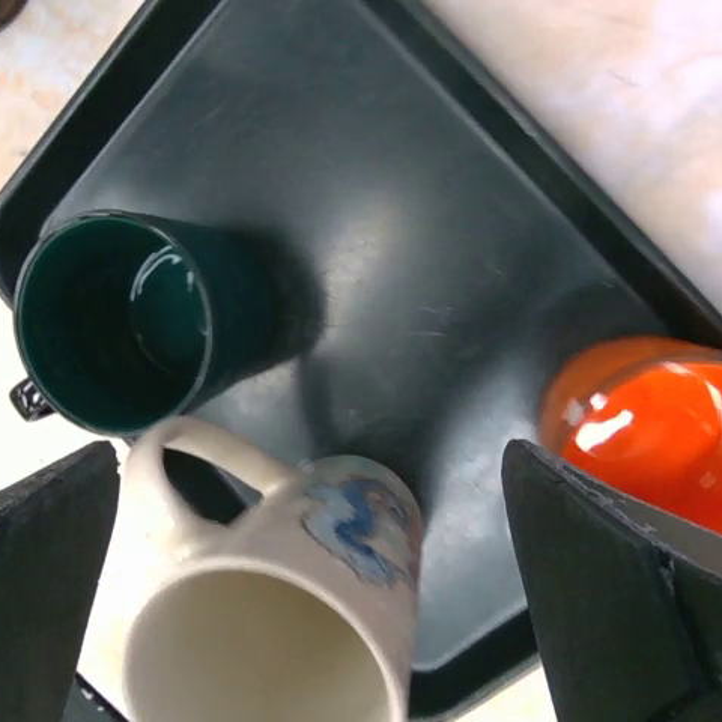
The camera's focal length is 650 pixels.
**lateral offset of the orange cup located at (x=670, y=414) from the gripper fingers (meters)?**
0.153 meters right

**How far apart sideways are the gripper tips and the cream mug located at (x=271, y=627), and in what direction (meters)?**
0.017 meters left

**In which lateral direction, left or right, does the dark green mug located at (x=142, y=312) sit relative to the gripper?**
left

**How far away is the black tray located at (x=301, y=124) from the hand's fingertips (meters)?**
0.207 meters

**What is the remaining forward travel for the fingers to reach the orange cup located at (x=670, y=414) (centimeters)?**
8.4 centimeters

